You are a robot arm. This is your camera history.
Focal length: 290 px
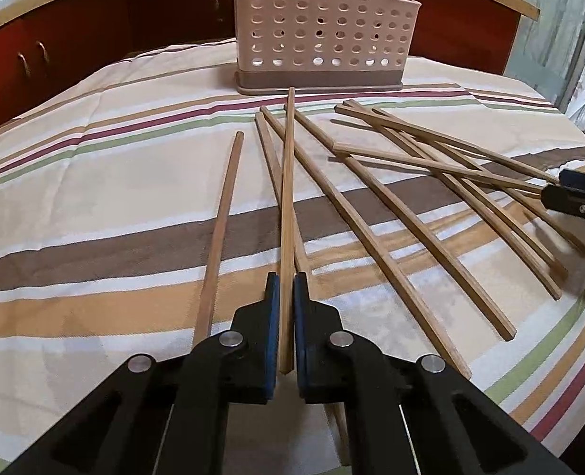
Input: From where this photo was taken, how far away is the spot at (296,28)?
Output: 0.207 meters
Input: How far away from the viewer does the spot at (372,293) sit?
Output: 0.141 meters
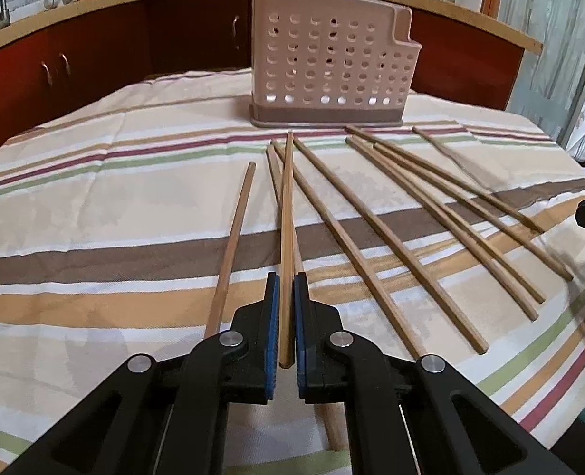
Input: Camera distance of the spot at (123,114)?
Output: 0.308 meters
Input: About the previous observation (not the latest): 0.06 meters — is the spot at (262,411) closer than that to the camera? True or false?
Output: False
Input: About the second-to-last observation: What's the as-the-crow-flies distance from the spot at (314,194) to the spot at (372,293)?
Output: 0.071 meters
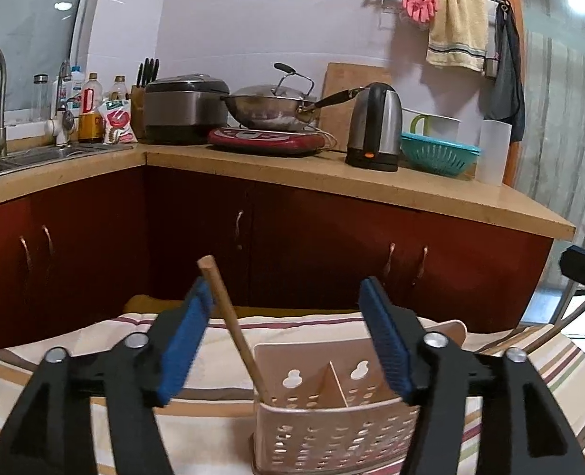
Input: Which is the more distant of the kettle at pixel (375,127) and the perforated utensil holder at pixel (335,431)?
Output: The kettle
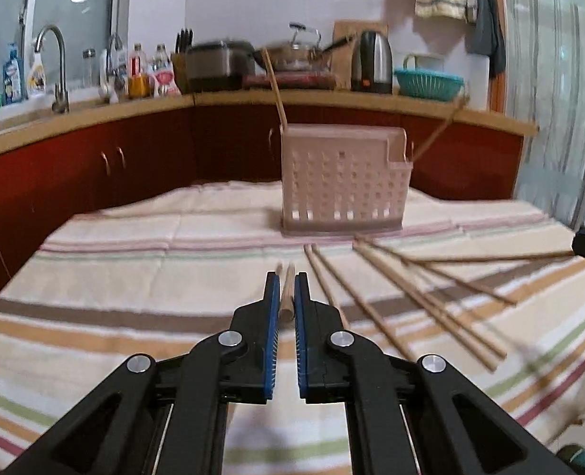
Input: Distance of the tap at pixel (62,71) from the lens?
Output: 0.731 meters
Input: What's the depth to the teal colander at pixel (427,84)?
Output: 0.862 meters
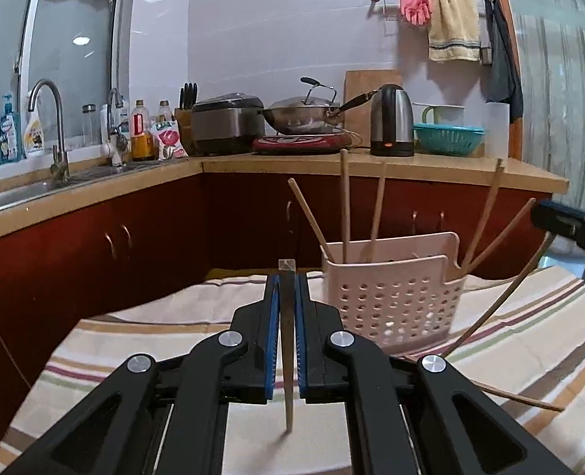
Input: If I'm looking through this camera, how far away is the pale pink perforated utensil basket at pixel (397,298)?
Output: 0.310 meters
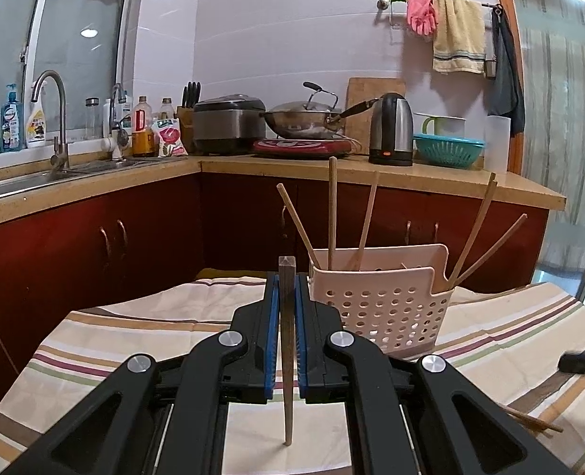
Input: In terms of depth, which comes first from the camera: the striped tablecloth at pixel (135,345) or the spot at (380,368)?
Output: The spot at (380,368)
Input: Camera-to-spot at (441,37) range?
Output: 0.870 meters
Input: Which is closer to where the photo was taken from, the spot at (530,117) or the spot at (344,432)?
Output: The spot at (344,432)
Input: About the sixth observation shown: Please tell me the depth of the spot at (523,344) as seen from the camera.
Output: 0.335 meters
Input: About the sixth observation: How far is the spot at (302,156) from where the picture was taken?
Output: 0.918 meters
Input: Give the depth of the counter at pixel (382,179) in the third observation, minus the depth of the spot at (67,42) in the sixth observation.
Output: -0.232 meters
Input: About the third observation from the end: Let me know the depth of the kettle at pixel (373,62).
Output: 0.791 meters
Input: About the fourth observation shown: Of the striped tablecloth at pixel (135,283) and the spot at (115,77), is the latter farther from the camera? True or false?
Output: True
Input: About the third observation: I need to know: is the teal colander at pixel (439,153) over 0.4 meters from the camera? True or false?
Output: True
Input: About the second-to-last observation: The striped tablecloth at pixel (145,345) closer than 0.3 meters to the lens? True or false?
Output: False
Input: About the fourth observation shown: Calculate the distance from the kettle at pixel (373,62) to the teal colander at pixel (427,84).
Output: 0.239 meters
